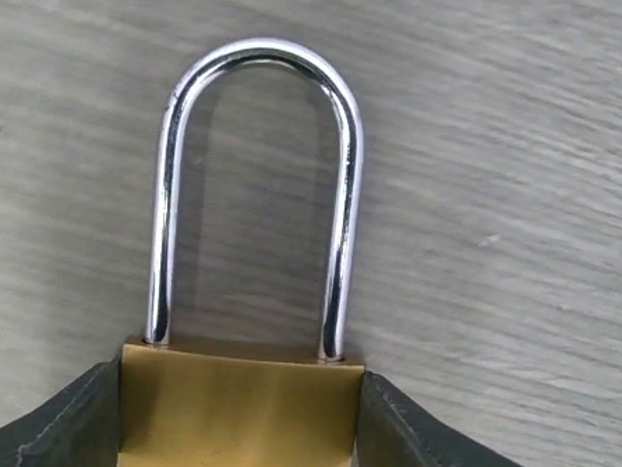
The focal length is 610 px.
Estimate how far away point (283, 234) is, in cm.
14.6
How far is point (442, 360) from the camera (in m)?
0.155
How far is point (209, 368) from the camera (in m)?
0.135
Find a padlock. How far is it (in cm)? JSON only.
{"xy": [239, 409], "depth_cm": 13.6}
